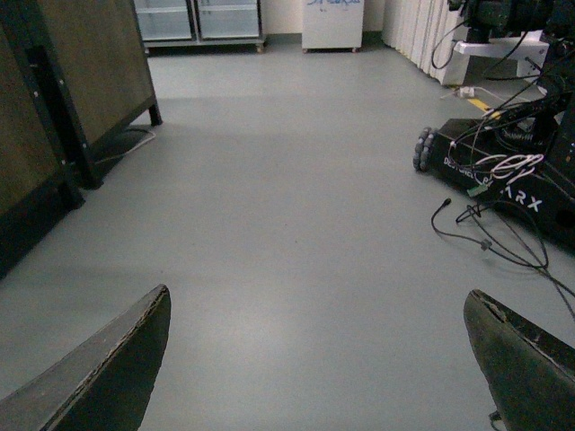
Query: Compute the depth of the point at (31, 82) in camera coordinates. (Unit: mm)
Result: 946
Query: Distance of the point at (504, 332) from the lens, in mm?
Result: 83
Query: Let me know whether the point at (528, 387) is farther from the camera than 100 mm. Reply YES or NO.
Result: NO
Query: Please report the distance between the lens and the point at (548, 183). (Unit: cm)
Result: 84.1
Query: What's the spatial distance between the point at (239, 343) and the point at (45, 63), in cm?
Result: 92.5
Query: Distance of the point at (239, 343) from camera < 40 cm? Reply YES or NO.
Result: NO
